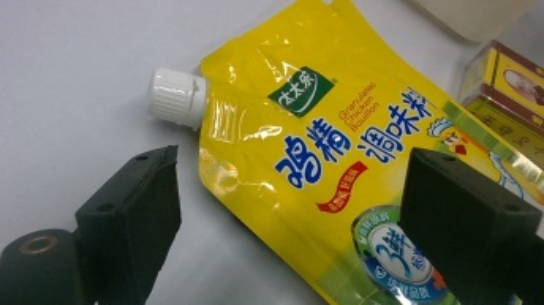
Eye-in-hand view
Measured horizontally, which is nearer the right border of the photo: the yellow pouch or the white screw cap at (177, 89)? The yellow pouch.
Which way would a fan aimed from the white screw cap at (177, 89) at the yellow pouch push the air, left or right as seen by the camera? Right.
